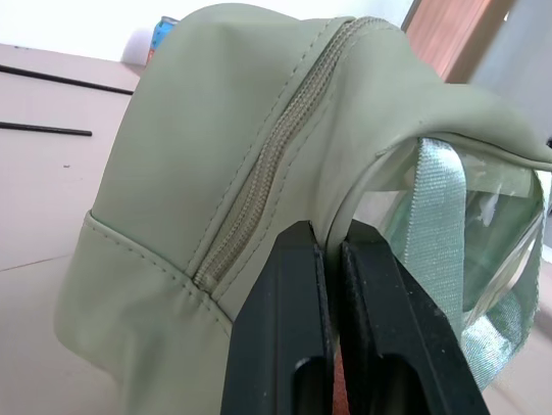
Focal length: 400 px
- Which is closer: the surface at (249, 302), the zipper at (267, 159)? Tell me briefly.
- the surface at (249, 302)
